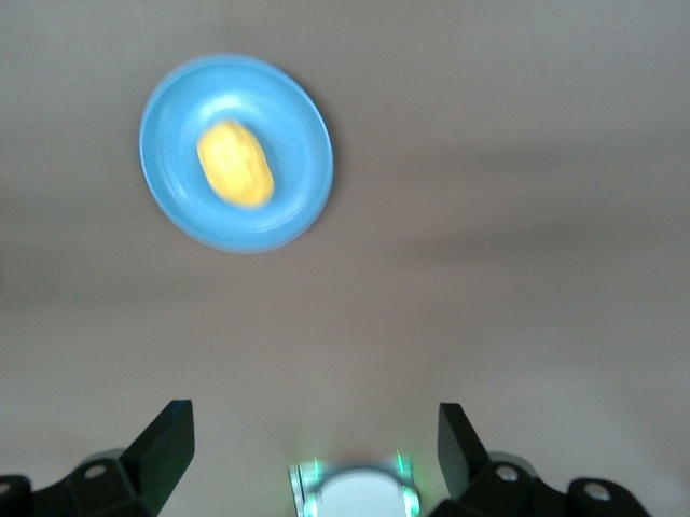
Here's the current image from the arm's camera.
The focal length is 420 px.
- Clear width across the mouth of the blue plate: 0.19 m
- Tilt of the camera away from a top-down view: 24°
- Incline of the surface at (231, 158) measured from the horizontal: 7°
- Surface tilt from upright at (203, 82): 71°
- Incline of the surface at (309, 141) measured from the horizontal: 10°
